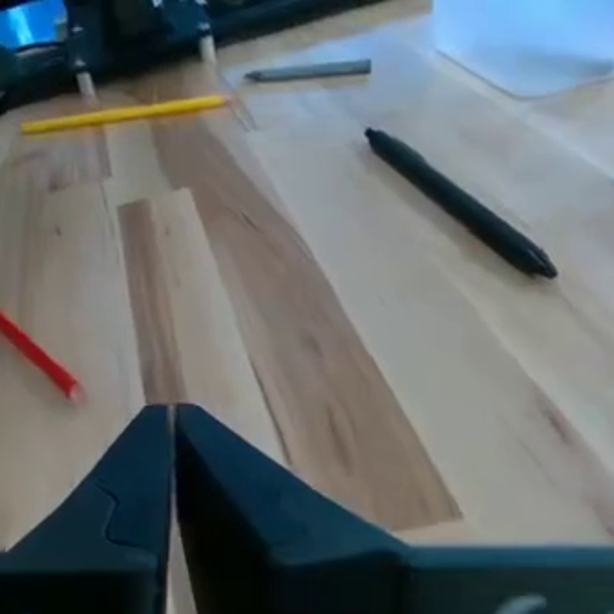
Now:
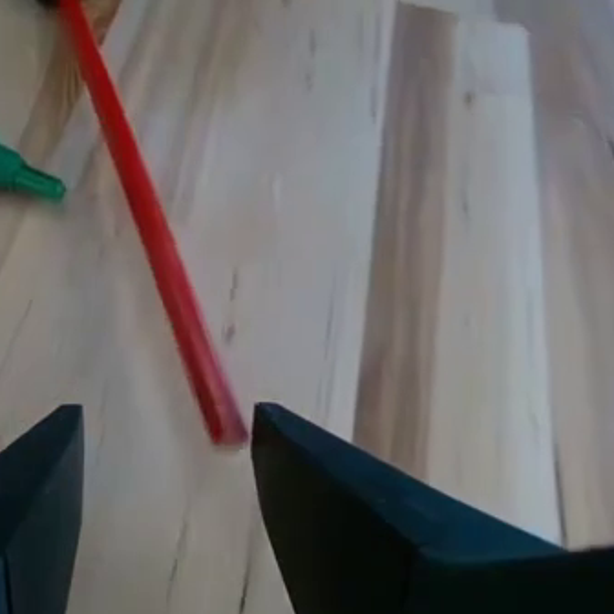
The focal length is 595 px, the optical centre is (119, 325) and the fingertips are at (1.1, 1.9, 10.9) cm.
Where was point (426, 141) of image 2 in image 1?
[150, 260]
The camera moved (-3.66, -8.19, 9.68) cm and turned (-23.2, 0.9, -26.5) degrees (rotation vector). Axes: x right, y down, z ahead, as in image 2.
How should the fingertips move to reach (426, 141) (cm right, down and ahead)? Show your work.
In image 1: (150, 260)
Lens distortion: small
Corrected for the turn = (150, 260) rotated by (23.2, -0.9, 26.5) degrees = (234, 22)
Shift in x = 234 - 426 = -192 px
Pixels from centre = 234 - 119 = 115 px
Depth = (focal length * move right - pixels from centre * move ahead) / shift = (595 * (-3.66) - 115 * 9.68) / (-192) = (-2177.7 - 1113.2) / (-192) = -3290.9 / (-192) = 17.1 cm
Right of the camera = (x - centre x) * depth / focal length = (426 - 119) * 17.1 / 595 = 8.8 cm
Down from the camera = (y - centre y) * depth / focal length = (141 - 325) * 17.1 / 595 = -5.3 cm
Offset = (right, down, depth) - fingertips = (8.8, -5.3, 17.1) - (1.1, 1.9, 10.9) = (7.7, -7.2, 6.2) cm
Would closing now pinch that exact spot? no
